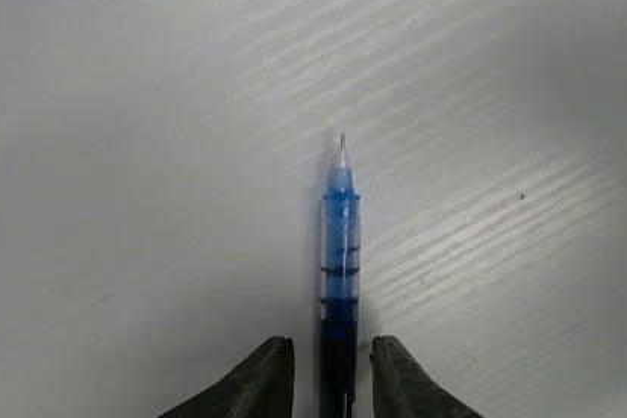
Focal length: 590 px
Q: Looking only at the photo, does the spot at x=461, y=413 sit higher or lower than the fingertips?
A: lower
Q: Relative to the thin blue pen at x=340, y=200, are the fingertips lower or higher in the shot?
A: lower
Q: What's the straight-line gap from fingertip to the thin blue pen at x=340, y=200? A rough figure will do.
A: 0.04 m
